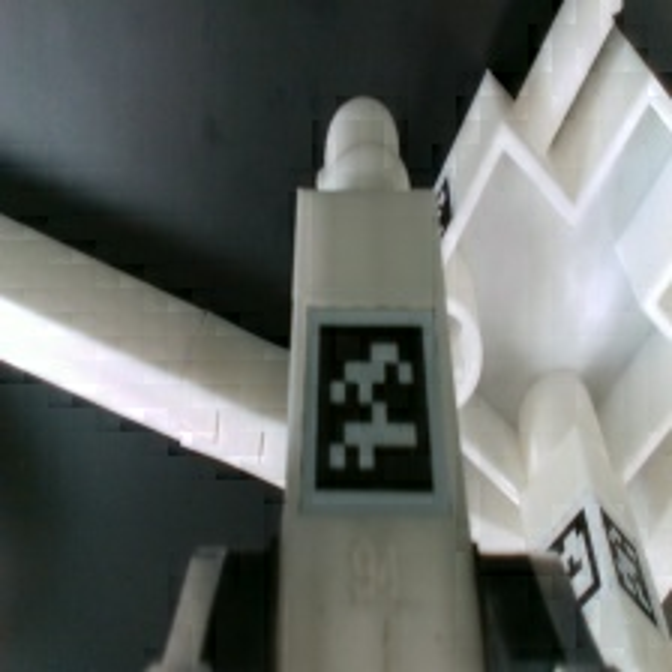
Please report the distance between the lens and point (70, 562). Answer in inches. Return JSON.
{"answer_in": 11.7}
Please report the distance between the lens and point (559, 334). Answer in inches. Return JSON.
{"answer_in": 8.1}
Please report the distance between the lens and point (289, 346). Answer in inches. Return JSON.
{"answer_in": 8.9}
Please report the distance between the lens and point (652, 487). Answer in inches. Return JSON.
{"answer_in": 8.1}
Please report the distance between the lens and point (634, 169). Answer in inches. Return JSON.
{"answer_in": 7.0}
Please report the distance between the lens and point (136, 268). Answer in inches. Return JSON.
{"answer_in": 8.6}
